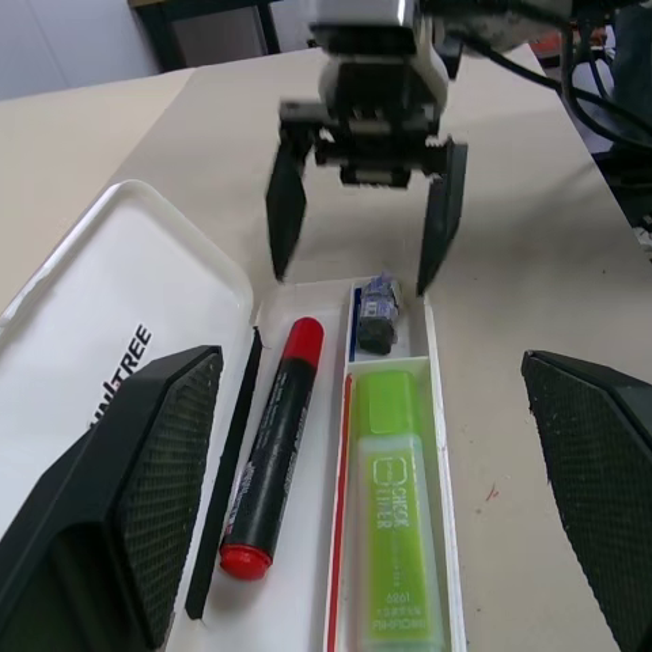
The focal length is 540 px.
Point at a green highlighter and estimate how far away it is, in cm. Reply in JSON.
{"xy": [397, 576], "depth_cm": 18.0}
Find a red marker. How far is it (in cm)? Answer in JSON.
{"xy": [249, 544], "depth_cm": 19.4}
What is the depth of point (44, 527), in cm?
5.8
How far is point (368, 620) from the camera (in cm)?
17.2
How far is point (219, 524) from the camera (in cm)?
21.6
